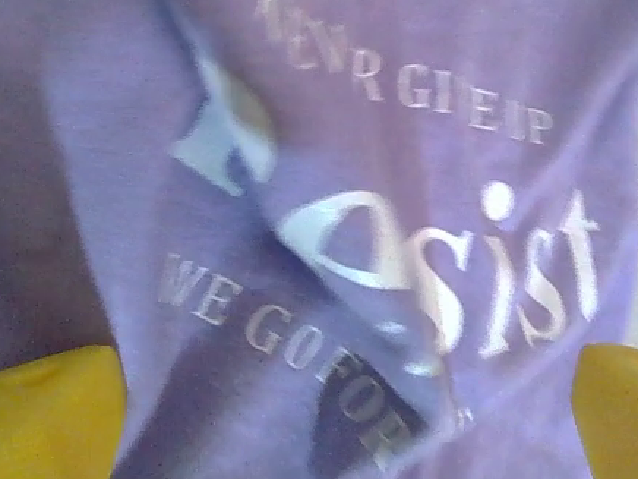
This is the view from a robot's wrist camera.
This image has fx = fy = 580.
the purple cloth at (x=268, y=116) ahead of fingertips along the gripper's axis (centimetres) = 2.2
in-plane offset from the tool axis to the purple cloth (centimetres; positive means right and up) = -1.4, 3.6
